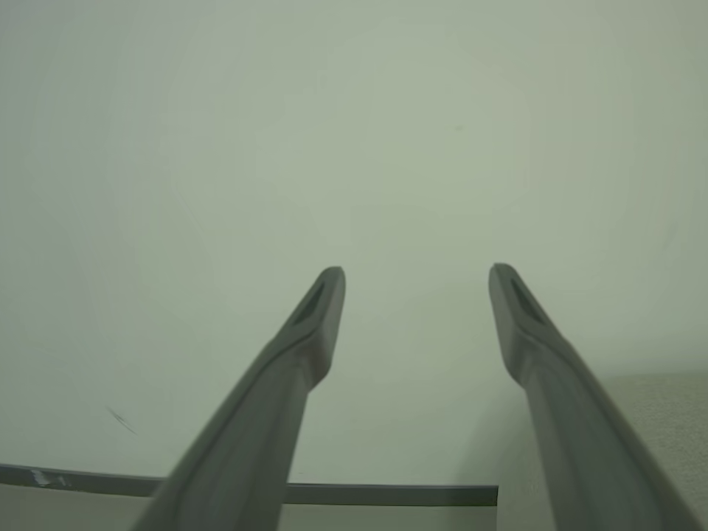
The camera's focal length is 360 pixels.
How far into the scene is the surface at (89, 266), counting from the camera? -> 50.0 cm
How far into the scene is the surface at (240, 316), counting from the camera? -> 49.6 cm
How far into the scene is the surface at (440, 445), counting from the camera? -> 53.7 cm
